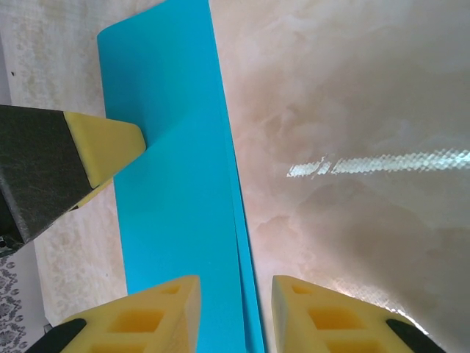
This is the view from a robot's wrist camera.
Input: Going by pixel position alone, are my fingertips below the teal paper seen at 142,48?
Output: yes
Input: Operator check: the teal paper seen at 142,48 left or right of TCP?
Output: left
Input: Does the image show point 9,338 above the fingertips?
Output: no
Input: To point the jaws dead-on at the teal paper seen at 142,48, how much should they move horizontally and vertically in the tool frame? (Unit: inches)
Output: left by 2 inches; up by 3 inches
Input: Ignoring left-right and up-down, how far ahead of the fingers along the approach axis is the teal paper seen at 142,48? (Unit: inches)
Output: about 5 inches
